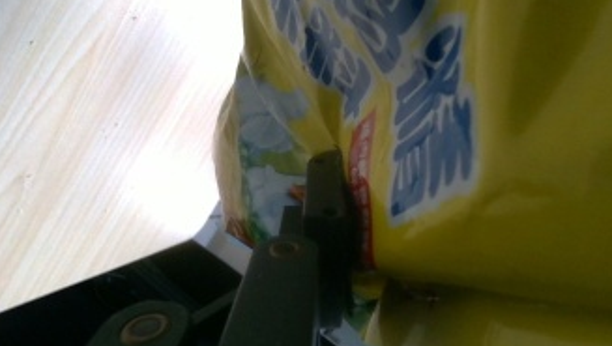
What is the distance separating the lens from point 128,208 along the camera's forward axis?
0.351m

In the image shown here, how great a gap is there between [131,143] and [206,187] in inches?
5.42

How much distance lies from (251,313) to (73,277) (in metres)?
0.338

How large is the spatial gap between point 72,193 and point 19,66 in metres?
0.104

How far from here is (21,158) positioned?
24.2 cm

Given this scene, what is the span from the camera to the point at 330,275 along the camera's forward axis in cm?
8.1

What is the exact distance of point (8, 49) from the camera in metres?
0.202

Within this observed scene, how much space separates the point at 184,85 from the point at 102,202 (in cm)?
11.0

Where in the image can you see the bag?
(530,101)

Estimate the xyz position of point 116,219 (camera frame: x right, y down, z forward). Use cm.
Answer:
(-15.6, 3.9, 34.7)

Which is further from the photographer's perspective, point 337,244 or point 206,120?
point 206,120

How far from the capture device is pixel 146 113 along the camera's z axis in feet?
1.012

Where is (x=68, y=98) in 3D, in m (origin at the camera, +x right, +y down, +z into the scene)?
(-0.141, -0.045, 0.247)

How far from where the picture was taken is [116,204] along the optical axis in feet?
1.103

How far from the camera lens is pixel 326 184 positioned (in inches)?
3.36

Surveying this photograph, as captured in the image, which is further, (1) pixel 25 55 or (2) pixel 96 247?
(2) pixel 96 247

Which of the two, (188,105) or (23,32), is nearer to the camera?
(23,32)

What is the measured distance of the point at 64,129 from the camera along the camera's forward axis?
25.6 cm
